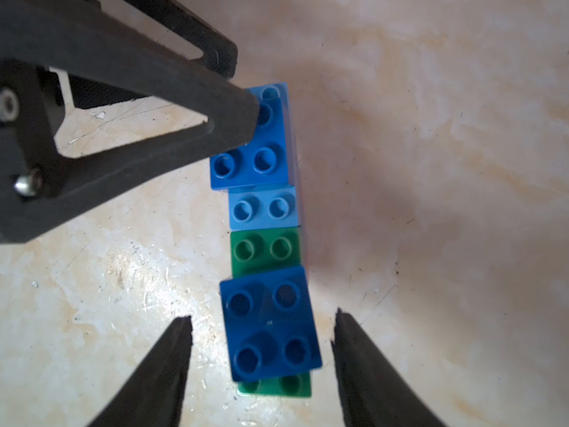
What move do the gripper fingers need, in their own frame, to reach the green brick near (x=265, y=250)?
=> Right by 0.002 m / up by 0.015 m / forward by 0.025 m.
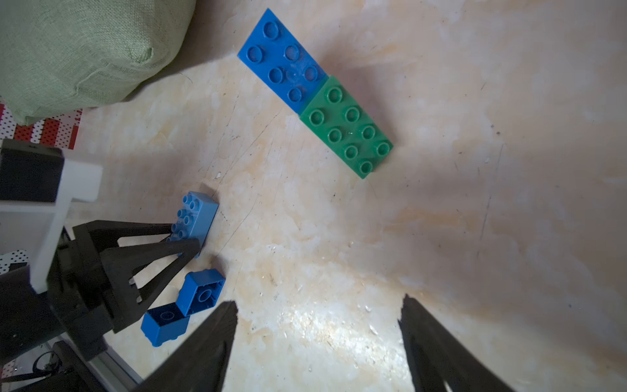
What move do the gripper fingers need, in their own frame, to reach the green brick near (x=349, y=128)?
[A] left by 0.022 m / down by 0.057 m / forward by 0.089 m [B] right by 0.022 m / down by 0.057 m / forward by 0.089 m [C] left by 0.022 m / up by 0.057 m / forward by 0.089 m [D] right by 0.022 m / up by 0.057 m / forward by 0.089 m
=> D
